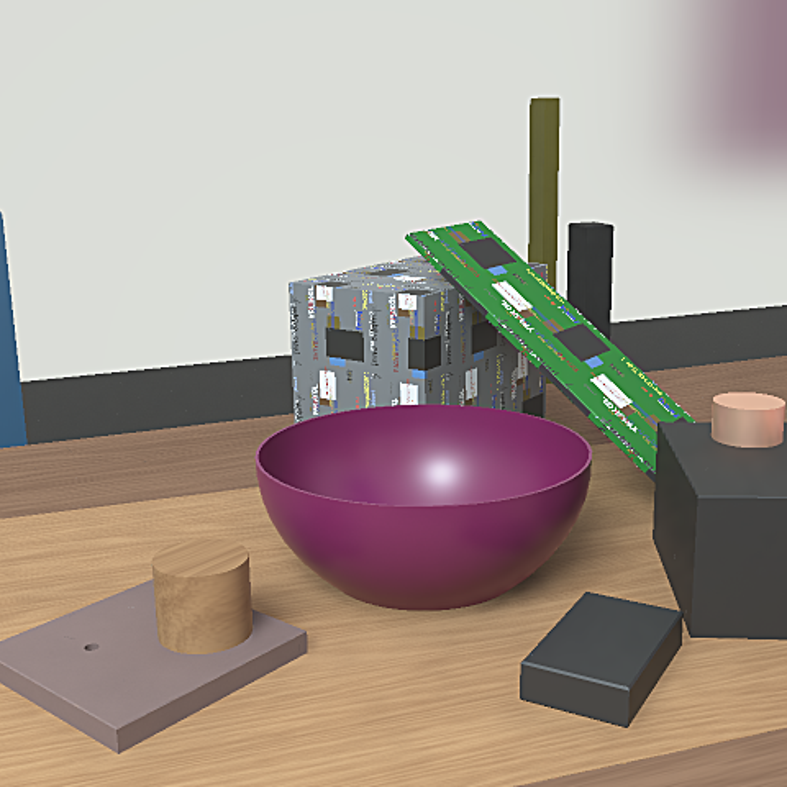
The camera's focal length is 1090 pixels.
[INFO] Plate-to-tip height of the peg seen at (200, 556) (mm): 32
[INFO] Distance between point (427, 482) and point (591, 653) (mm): 184
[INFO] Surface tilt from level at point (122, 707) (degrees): 0
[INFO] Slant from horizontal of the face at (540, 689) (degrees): 90
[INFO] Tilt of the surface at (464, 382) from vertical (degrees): 0
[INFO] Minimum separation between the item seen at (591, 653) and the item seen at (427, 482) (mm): 23
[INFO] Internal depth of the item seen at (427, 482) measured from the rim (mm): 56
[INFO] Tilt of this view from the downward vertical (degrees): 75
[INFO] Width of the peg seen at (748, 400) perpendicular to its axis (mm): 31
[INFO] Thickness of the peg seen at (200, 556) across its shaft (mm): 38
